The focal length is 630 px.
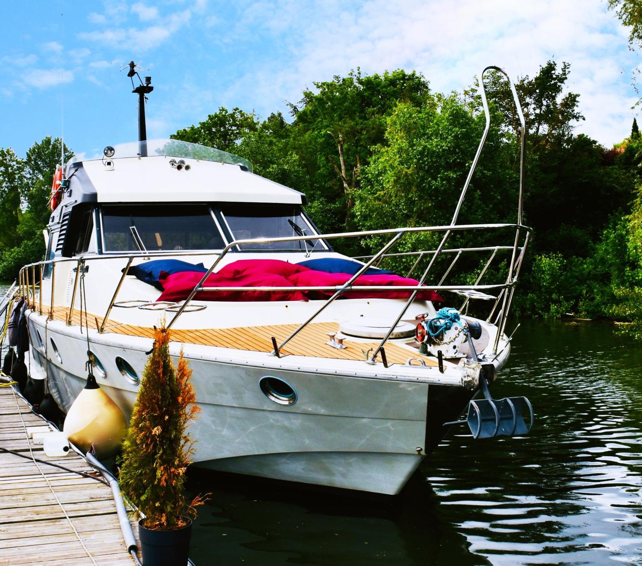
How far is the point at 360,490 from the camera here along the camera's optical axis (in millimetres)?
4758

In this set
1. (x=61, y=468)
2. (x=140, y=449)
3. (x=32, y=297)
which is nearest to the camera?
(x=140, y=449)

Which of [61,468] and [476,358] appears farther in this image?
[61,468]

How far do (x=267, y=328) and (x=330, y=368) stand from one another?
3.48ft

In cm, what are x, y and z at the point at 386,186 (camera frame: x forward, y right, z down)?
(2355, 245, -362)

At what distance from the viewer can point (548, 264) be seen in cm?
2281

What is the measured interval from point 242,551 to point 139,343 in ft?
5.73

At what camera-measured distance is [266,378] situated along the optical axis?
14.8 ft

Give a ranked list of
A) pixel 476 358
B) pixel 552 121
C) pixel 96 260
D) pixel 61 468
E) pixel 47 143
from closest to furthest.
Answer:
pixel 476 358, pixel 61 468, pixel 96 260, pixel 552 121, pixel 47 143

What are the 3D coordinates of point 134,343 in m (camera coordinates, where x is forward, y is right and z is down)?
(4.97, -1.47, 0.48)

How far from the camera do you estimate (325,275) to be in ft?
18.3

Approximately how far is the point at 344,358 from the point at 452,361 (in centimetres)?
77

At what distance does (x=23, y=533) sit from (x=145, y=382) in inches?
56.5

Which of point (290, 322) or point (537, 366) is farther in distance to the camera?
point (537, 366)

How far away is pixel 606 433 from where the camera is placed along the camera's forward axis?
764 cm

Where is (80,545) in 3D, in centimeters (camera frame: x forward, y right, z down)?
(374, -143, 157)

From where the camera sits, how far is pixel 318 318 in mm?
5582

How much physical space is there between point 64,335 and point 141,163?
3087mm

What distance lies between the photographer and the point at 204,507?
5.17 metres

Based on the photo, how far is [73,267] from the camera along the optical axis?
23.8ft

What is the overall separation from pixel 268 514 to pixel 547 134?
28.5m

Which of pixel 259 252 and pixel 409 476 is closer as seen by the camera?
pixel 409 476

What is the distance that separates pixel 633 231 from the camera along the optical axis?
56.5 ft
